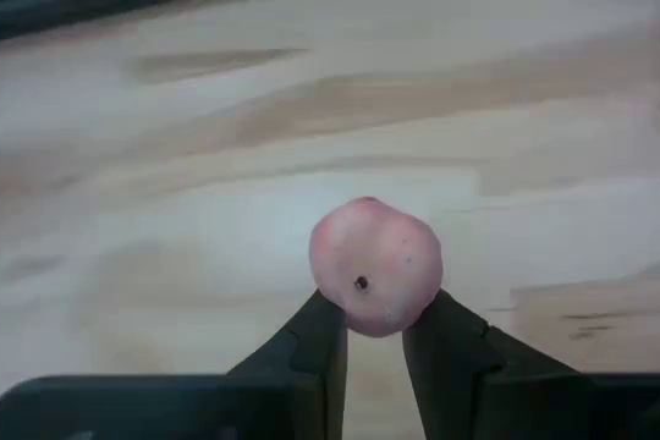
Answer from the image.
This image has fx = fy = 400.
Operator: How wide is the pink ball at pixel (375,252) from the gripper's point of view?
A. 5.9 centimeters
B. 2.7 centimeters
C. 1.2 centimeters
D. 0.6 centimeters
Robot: B
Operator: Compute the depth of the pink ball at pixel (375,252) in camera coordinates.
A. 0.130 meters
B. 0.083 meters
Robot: B
